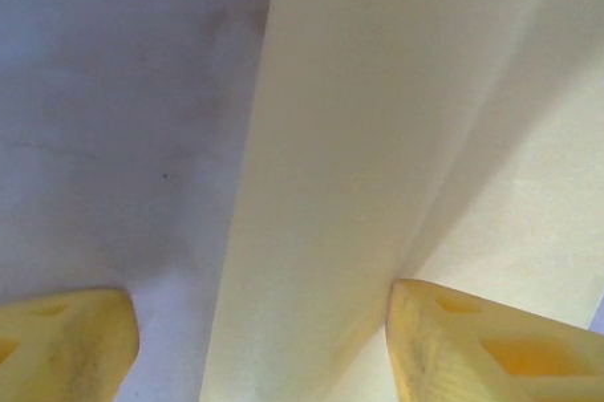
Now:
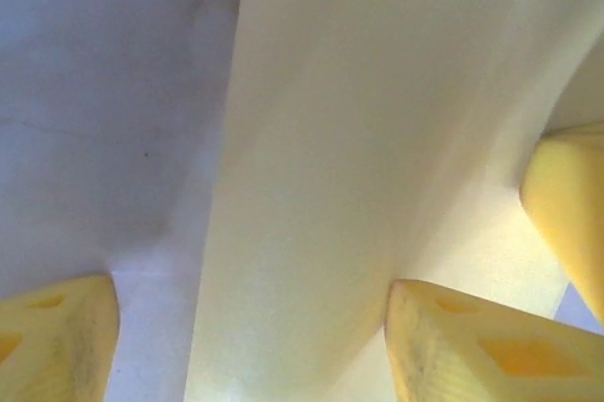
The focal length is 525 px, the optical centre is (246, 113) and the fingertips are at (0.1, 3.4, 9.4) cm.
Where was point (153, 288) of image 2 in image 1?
[172, 310]
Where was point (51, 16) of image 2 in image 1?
[63, 34]
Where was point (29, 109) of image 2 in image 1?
[42, 131]
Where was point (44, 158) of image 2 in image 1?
[57, 181]
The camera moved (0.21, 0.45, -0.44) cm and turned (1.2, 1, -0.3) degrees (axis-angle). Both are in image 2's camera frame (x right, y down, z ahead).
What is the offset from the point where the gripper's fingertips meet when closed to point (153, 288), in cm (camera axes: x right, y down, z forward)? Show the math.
In image 1: (172, 310)
Lens distortion: small
With the camera's turn undone = (172, 310) rotated by (-1.2, -1, 0.3) degrees = (161, 323)
Parallax in y = 323 - 288 = 35 px
Pixels from centre = 323 - 113 = 210 px
Depth = (focal length · move down - pixels from centre · move ahead) / parallax = (525 · 0.45 - 210 · (-0.44)) / 35 = (236.25 - (-92.4)) / 35 = 328.65 / 35 = 9.4 cm
Right of the camera = (x - centre x) · depth / focal length = (153 - 246) · 9.4 / 525 = -1.7 cm
Down from the camera = (y - centre y) · depth / focal length = (288 - 113) · 9.4 / 525 = 3.1 cm
Offset = (right, down, depth) - fingertips = (-1.7, 3.1, 9.4) - (0.1, 3.4, 9.4) = (-1.8, -0.3, 0.0) cm
Would the fingertips close on that exact spot? yes
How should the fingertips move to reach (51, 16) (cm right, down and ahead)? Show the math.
In image 1: (63, 34)
Lens distortion: small
With the camera's turn undone = (63, 34) rotated by (-1.2, -1, 0.3) degrees = (54, 44)
Parallax in y = 44 - 16 = 28 px
Pixels from centre = 44 - 113 = -69 px
Depth = (focal length · move down - pixels from centre · move ahead) / parallax = (525 · 0.45 - (-69) · (-0.44)) / 28 = (236.25 - 30.36) / 28 = 205.89 / 28 = 7.4 cm
Right of the camera = (x - centre x) · depth / focal length = (51 - 246) · 7.4 / 525 = -2.7 cm
Down from the camera = (y - centre y) · depth / focal length = (16 - 113) · 7.4 / 525 = -1.4 cm
Offset = (right, down, depth) - fingertips = (-2.7, -1.4, 7.4) - (0.1, 3.4, 9.4) = (-2.8, -4.8, -2.0) cm
Would the fingertips close on that exact spot? no
